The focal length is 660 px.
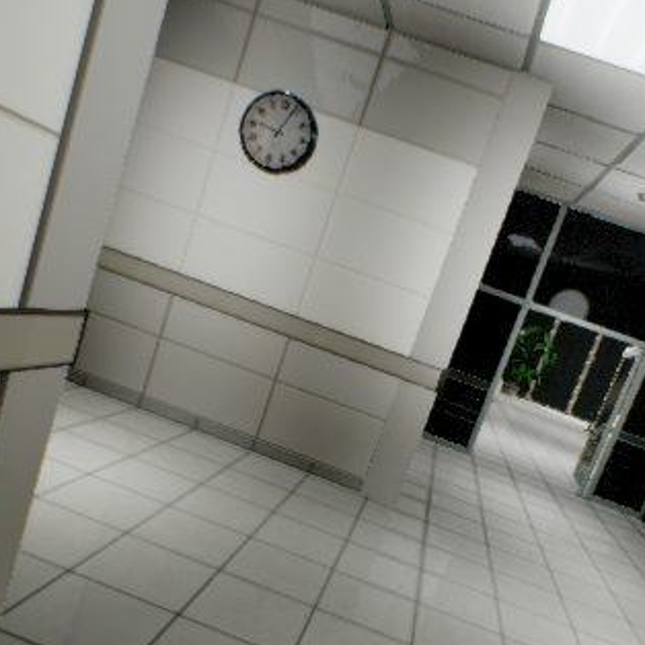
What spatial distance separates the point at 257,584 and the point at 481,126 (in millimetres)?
3568

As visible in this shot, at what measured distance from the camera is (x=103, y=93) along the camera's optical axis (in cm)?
195

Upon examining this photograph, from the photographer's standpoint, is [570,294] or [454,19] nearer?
[454,19]

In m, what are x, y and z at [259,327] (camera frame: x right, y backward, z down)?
(-0.48, -5.26, 0.07)

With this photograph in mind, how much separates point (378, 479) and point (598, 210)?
4.66 meters

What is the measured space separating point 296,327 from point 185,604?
2719 mm

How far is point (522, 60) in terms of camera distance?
465 centimetres

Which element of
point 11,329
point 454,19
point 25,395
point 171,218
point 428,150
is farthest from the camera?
point 171,218

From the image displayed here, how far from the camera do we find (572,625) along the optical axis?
3771mm

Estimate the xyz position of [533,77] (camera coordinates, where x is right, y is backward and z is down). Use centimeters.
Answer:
(150, -484, -169)

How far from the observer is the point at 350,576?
3501 millimetres

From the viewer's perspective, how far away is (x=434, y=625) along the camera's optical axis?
127 inches

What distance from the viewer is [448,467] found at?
278 inches

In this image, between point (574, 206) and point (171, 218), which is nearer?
point (171, 218)

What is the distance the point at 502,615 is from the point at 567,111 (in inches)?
149

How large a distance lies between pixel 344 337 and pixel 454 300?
34.8 inches

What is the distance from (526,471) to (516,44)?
18.4 feet

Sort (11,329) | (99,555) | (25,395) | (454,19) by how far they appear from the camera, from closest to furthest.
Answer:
1. (11,329)
2. (25,395)
3. (99,555)
4. (454,19)

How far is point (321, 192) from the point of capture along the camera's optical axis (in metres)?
5.17

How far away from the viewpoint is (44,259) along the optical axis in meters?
1.90

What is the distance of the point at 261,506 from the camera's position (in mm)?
4131

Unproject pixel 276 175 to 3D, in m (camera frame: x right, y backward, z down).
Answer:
(-0.33, -5.23, -1.07)

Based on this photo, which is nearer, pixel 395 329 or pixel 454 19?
pixel 454 19
